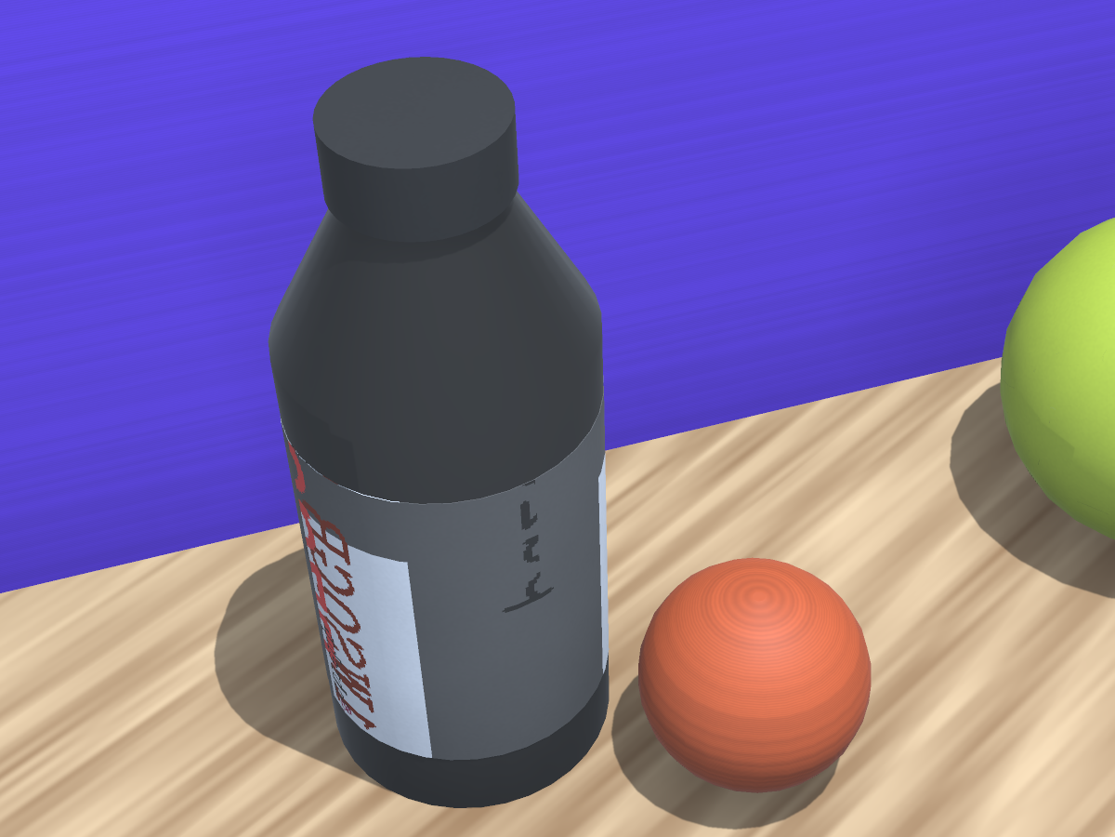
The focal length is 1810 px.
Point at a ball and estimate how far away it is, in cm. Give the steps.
Pixel: (754, 675)
Edge pixels: (754, 558), (754, 792)
Apparent span = 792 - 558 = 234 px
Actual span: about 4.2 cm
Depth = focal length * actual span / apparent span = 1810 * 4.2 / 234 = 32.5 cm
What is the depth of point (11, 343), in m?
0.345
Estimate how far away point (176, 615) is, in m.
0.379
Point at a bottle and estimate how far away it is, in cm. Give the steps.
Pixel: (446, 445)
Edge pixels: (283, 436), (604, 427)
Apparent span = sqrt((604 - 283)^2 + (436 - 427)^2) = 321 px
Actual span: about 5.3 cm
Depth = focal length * actual span / apparent span = 1810 * 5.3 / 321 = 29.9 cm
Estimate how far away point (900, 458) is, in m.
0.407
